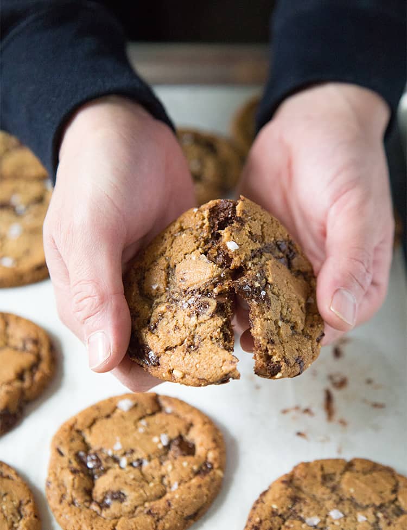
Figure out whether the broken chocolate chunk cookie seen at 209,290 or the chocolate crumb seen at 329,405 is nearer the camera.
The broken chocolate chunk cookie.
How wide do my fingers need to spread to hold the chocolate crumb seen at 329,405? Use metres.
0.006m.
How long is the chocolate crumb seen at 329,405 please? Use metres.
0.019m.
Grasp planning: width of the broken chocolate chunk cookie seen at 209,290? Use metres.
0.090m.
